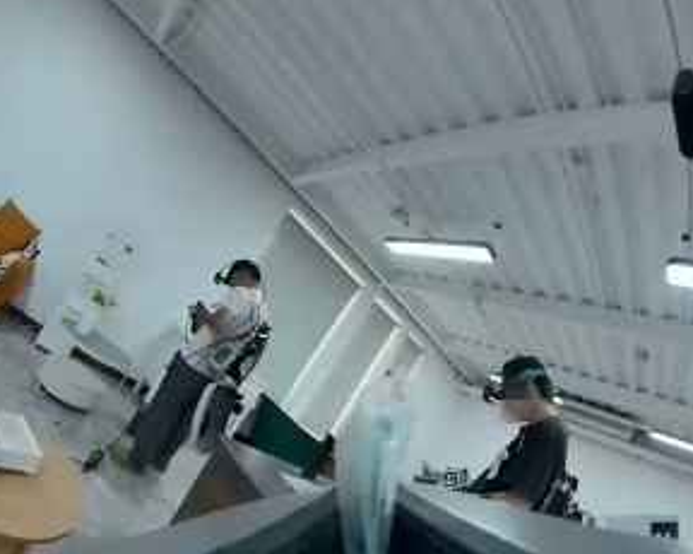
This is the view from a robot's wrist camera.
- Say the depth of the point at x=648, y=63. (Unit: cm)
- I'd say 130 cm.
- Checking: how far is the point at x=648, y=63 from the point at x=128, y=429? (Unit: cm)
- That's roughly 395 cm.
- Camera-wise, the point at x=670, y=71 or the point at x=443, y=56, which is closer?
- Going with the point at x=670, y=71.
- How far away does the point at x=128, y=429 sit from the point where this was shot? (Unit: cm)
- The camera is 241 cm from the point at x=128, y=429.
